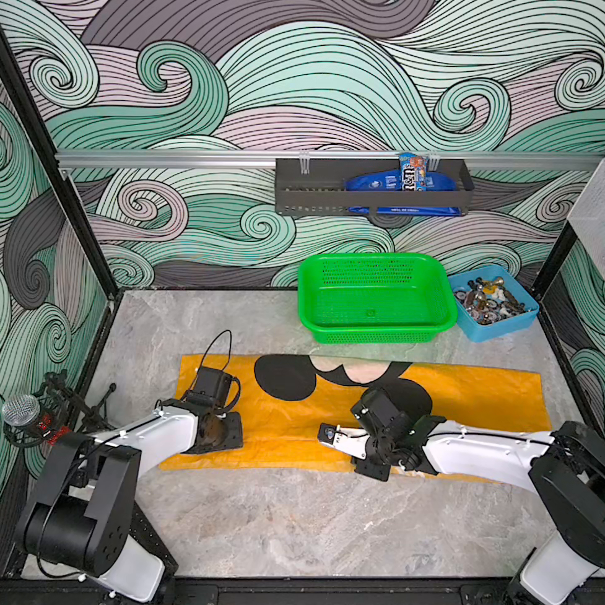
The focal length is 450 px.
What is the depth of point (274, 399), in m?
0.99
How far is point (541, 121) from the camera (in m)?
0.93
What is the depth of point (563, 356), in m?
1.16
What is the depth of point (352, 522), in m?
0.84
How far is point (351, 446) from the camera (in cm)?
80.9
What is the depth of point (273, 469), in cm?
91.3
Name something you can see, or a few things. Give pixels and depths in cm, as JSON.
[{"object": "blue snack packet", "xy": [413, 173], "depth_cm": 91.5}, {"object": "blue bin of small parts", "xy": [491, 302], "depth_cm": 119.9}]
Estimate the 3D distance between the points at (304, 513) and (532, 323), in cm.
75.1
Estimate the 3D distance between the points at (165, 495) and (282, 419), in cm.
27.3
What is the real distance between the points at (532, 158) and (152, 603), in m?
1.09
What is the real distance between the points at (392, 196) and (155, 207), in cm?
56.9
